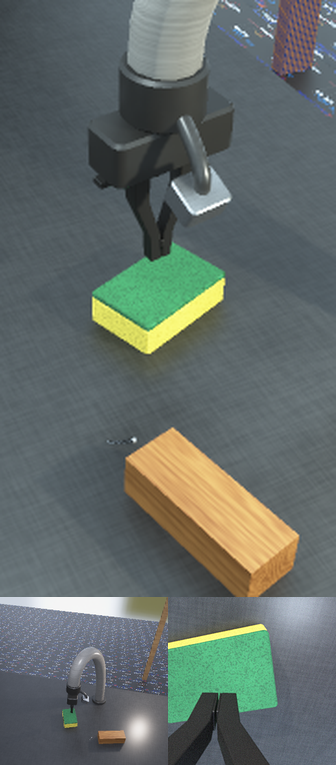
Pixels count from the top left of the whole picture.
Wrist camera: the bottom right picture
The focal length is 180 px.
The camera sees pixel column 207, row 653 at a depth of 140 millimeters.
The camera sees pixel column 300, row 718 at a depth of 216 millimeters.
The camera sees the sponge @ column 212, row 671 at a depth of 146 millimeters.
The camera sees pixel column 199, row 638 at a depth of 158 millimeters.
